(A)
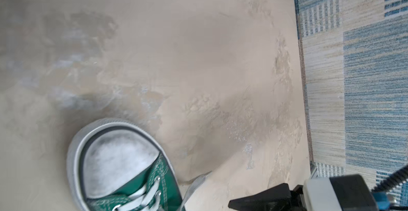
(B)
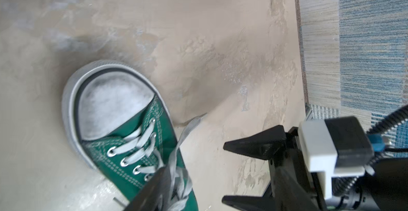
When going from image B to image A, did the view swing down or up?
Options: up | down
up
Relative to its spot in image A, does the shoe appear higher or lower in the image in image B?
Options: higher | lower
higher
